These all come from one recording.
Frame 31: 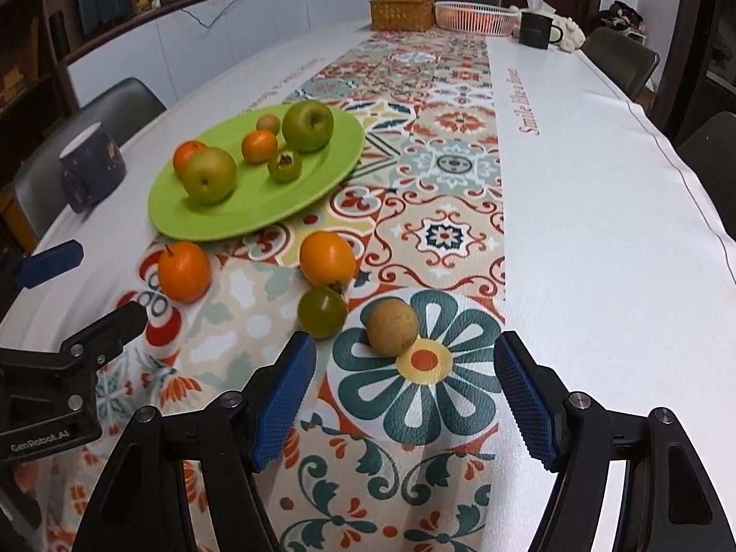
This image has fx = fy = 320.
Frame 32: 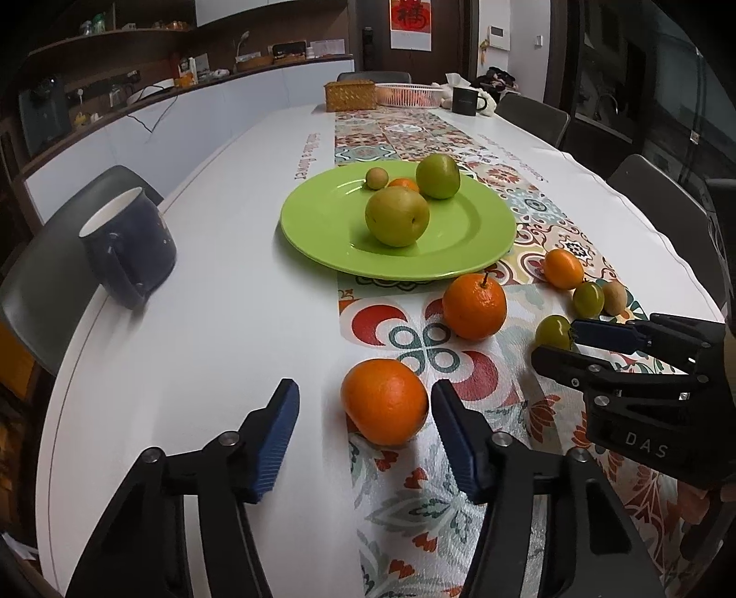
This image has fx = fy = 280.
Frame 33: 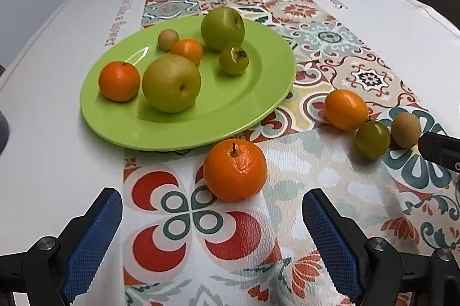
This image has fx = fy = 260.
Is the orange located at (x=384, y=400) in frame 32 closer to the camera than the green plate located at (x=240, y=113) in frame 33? Yes
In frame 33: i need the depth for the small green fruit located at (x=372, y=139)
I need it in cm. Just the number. 16.2
